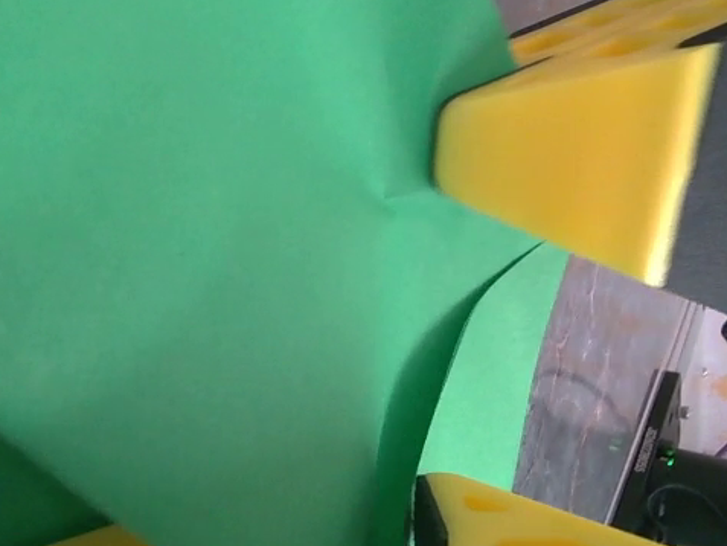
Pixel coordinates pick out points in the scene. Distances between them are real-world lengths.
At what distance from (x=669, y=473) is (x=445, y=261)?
35.4 centimetres

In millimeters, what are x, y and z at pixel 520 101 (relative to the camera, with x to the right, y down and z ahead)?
(23, -25, 90)

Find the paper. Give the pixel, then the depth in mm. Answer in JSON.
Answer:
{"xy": [171, 217], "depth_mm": 70}

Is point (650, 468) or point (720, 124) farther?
point (650, 468)

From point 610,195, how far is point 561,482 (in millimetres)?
198

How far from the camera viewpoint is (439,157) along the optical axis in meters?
0.098

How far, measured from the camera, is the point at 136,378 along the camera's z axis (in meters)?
0.068

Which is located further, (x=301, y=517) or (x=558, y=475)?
(x=558, y=475)

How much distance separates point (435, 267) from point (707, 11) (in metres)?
0.060

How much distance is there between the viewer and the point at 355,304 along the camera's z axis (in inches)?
3.60

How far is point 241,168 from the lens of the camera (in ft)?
0.253

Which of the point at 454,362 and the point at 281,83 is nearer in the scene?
the point at 281,83

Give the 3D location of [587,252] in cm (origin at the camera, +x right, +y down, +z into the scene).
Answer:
(3.4, -0.3, 9.2)

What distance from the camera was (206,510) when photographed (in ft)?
0.246

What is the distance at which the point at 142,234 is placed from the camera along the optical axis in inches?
2.67

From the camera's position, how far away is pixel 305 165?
0.276ft

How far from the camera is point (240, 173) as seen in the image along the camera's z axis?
77mm

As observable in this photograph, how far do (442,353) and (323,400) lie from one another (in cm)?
2.8
